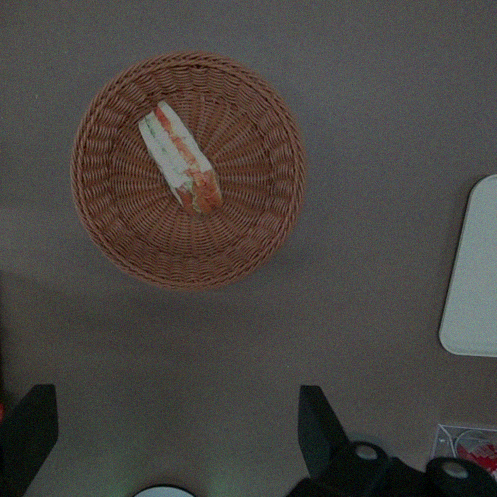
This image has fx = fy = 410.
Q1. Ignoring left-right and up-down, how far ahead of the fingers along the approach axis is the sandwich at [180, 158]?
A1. Around 31.4 cm.

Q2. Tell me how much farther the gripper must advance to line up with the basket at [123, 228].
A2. Around 41.6 cm.

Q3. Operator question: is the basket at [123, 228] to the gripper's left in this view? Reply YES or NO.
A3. YES.

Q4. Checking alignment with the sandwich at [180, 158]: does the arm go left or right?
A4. Left.

